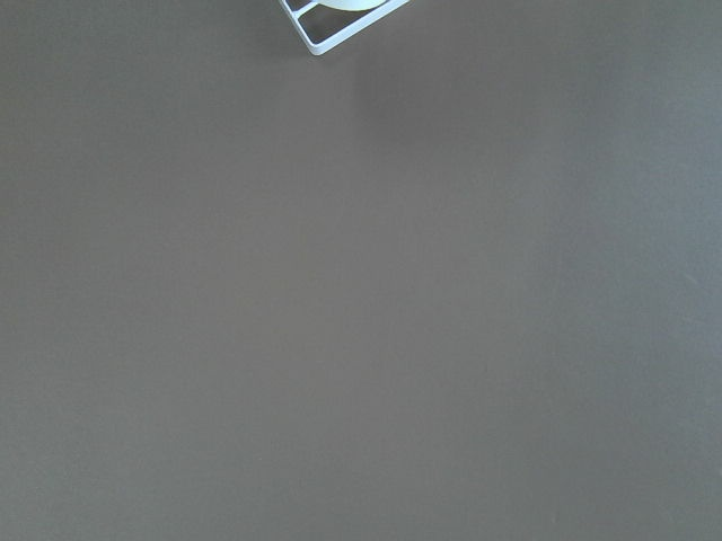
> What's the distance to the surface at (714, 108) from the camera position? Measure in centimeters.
Depth: 35.1cm.
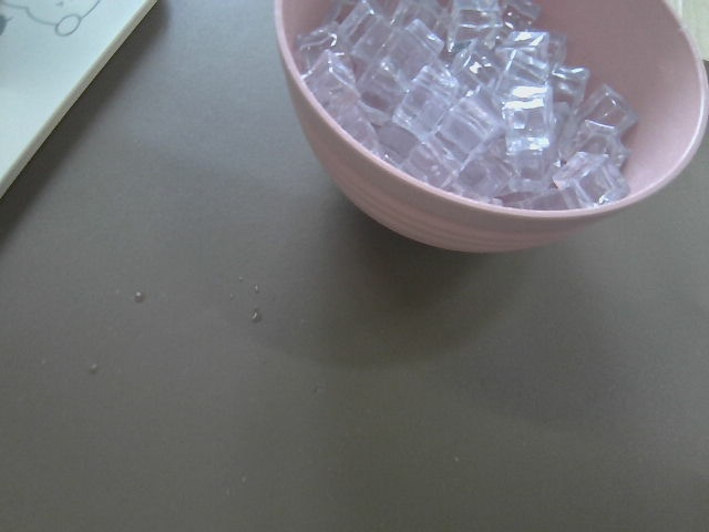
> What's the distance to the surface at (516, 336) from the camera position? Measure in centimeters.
Depth: 28.6cm.
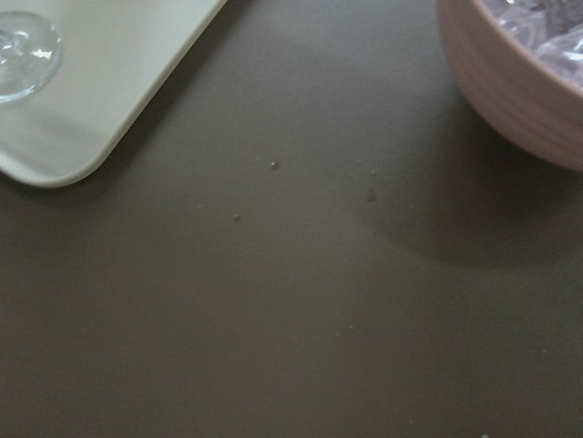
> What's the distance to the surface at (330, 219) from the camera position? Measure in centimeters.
Depth: 24.1cm.
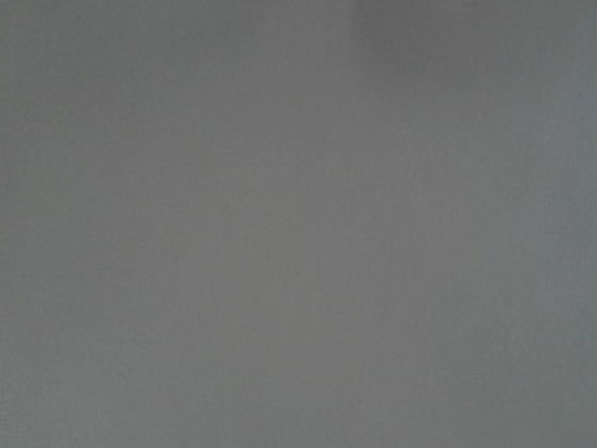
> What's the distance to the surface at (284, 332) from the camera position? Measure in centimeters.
Depth: 33.5cm.
